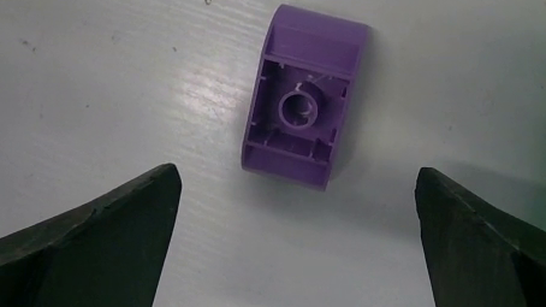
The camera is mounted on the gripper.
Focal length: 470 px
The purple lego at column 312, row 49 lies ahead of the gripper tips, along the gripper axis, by 3.5 cm.
